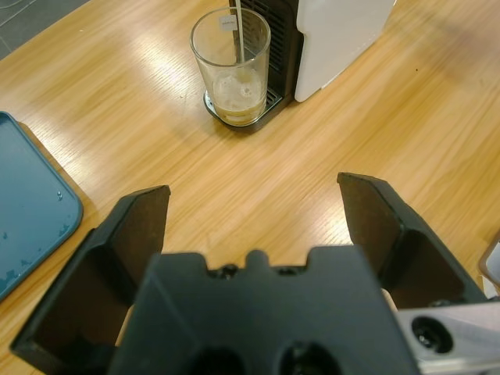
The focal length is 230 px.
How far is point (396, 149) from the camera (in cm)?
28.6
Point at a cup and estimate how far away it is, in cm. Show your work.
Pixel: (233, 70)
Edge pixels: (197, 64), (267, 69)
Size in the image = √((267 − 197)² + (69 − 64)²) = 70 px
Actual size ≈ 6.4 cm
Distance = focal length × actual size / size in the image = 230 × 6.4 / 70 = 21.0 cm
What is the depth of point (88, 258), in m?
0.069
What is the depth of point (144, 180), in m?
0.283
